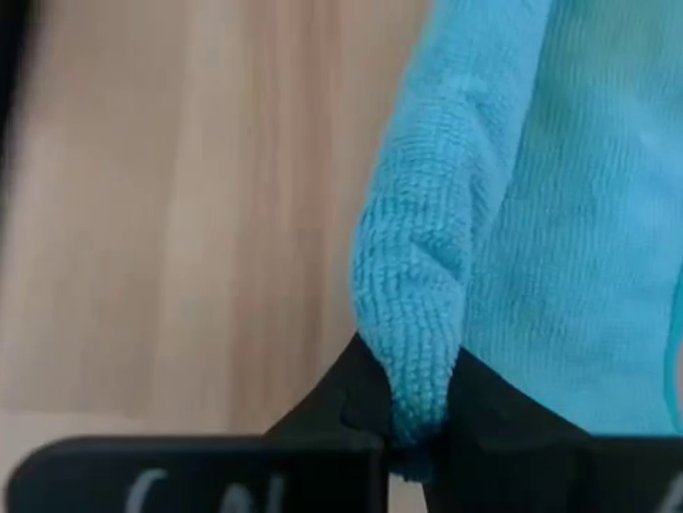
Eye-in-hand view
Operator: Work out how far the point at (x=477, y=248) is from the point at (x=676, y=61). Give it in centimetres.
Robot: 9.2 cm
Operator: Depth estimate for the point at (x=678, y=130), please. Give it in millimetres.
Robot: 133 mm
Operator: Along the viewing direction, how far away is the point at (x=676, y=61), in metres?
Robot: 0.135 m
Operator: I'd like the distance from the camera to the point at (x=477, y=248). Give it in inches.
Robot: 4.5 in
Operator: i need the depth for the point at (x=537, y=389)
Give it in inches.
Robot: 4.7 in
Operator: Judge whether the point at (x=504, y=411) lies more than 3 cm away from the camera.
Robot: yes
